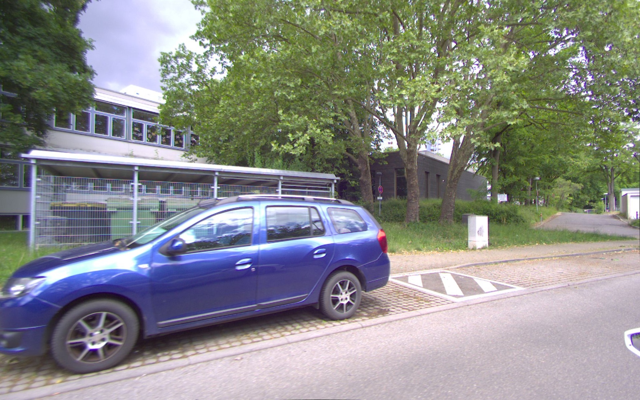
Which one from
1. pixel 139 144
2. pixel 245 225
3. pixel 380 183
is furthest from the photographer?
pixel 380 183

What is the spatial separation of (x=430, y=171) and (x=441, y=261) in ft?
99.3

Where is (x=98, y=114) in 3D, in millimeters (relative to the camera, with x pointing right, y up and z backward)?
(-18595, 7032, -27308)

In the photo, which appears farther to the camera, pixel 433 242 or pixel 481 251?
pixel 433 242

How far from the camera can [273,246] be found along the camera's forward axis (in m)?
3.73

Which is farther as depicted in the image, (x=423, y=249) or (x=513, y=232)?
(x=513, y=232)

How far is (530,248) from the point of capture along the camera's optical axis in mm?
10692

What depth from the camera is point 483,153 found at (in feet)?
112

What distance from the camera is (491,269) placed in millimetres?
7445

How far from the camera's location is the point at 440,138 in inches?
356

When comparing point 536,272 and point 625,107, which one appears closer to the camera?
point 536,272

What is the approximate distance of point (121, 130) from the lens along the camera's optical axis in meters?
25.1

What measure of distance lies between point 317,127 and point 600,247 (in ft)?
34.4

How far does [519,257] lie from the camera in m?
9.01

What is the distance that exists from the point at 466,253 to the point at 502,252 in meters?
1.23

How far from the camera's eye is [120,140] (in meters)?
24.3

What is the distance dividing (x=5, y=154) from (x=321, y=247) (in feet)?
98.7

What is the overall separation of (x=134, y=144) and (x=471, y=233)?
24457 mm

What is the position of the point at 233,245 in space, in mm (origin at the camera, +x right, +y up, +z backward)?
(-947, -443, -3509)

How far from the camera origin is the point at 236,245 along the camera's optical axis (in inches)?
139

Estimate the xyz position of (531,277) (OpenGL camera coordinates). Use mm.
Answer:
(4219, -1460, -6628)

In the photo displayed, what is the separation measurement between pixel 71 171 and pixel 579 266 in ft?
49.4

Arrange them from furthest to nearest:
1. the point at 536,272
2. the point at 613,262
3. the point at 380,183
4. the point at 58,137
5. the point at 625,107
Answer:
1. the point at 380,183
2. the point at 58,137
3. the point at 625,107
4. the point at 613,262
5. the point at 536,272
